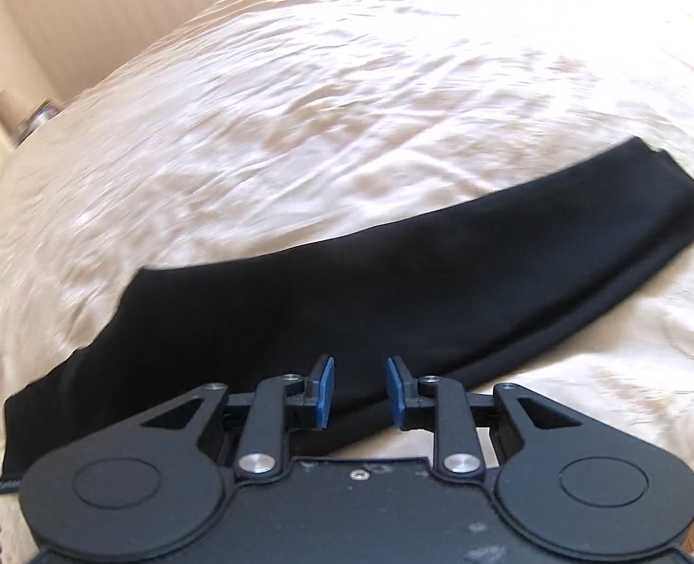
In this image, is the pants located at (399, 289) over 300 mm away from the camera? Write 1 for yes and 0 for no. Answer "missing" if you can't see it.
0

